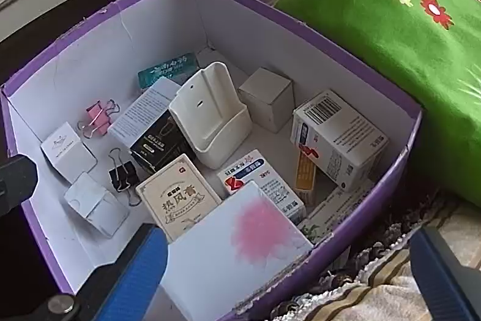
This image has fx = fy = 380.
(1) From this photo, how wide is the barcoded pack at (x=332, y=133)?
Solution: 7.1 cm wide.
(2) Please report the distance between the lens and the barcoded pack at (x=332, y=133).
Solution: About 27.9 cm from the camera.
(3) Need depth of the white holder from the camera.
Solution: Its depth is about 32.7 cm.
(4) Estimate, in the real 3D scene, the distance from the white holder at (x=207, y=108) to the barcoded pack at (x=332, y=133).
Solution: Straight line: 11.7 cm.
